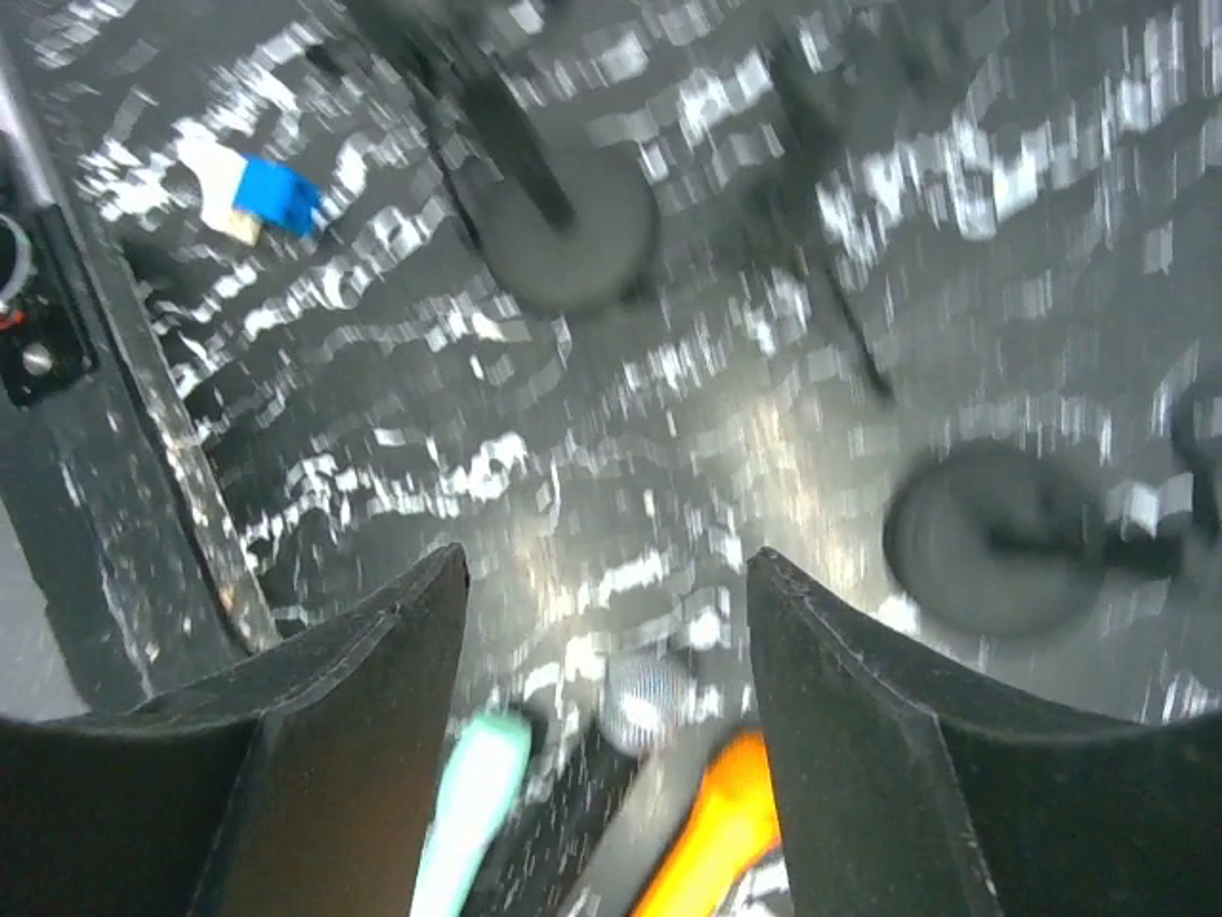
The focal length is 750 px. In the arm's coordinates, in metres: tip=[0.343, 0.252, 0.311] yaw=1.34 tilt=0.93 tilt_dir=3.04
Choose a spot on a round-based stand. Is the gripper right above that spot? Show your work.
Round-based stand: at (579, 268)
Going straight down, the gripper lands at: (694, 528)
Gap right in the image ~ -0.066 m
Gap up in the image ~ 0.153 m
Image right, in the arm's axes = (cos(yaw), sin(yaw)) = (cos(1.34), sin(1.34)) = (0.229, 0.973)
Image up, in the arm's axes = (-sin(yaw), cos(yaw)) = (-0.973, 0.229)
Move = gap right * image right + gap up * image up = -0.066 * (0.229, 0.973) + 0.153 * (-0.973, 0.229) = (-0.164, -0.029) m
Goal = tip + move = (0.343, 0.252) + (-0.164, -0.029) = (0.179, 0.223) m
Distance to move = sqrt((-0.164)**2 + (-0.029)**2) = 0.167 m
Lined up (within 0.02 m)? 0.167 >= 0.02, so no
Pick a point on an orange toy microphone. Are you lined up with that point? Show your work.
Orange toy microphone: at (732, 830)
Going straight down, the gripper lands at: (694, 528)
Gap right in the image ~ 0.022 m
Gap up in the image ~ -0.156 m
Image right, in the arm's axes = (cos(yaw), sin(yaw)) = (cos(1.34), sin(1.34)) = (0.229, 0.973)
Image up, in the arm's axes = (-sin(yaw), cos(yaw)) = (-0.973, 0.229)
Move = gap right * image right + gap up * image up = 0.022 * (0.229, 0.973) + (-0.156) * (-0.973, 0.229) = (0.157, -0.014) m
Goal = tip + move = (0.343, 0.252) + (0.157, -0.014) = (0.500, 0.238) m
Distance to move = sqrt(0.157**2 + (-0.014)**2) = 0.158 m
Lined up (within 0.02 m)? 0.158 >= 0.02, so no
